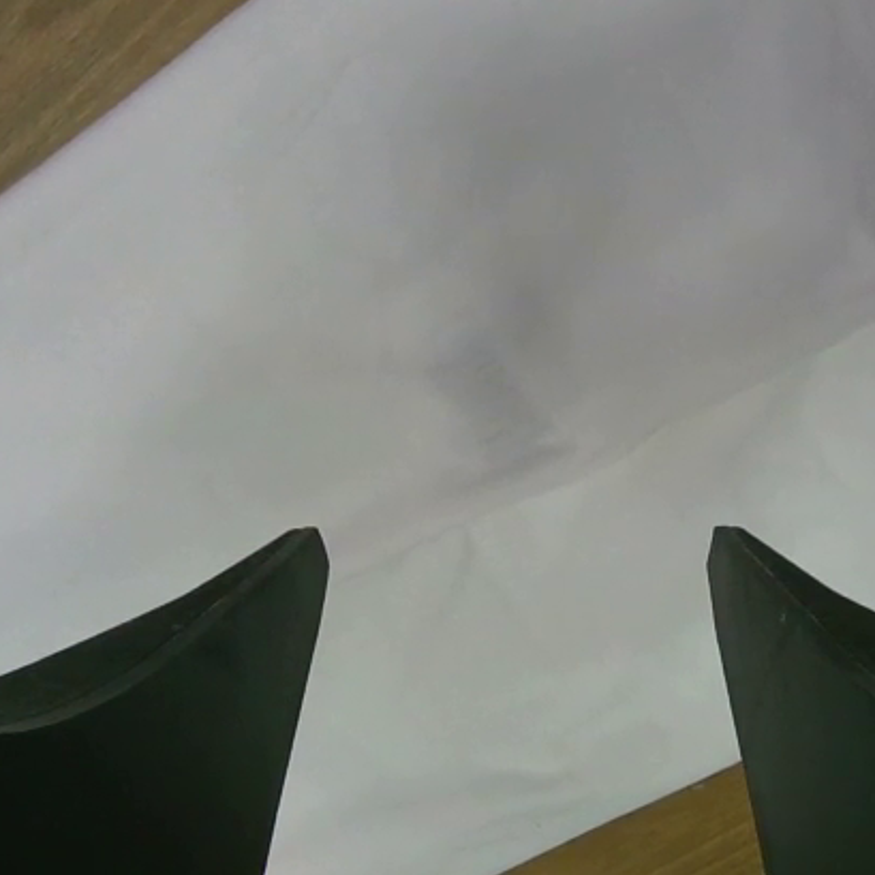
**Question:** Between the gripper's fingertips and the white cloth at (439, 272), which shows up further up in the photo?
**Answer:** In the photo, the white cloth at (439, 272) appears further up.

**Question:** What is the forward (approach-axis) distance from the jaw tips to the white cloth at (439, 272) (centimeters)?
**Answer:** 8 centimetres from the fingertips.

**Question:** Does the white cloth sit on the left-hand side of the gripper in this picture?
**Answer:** yes

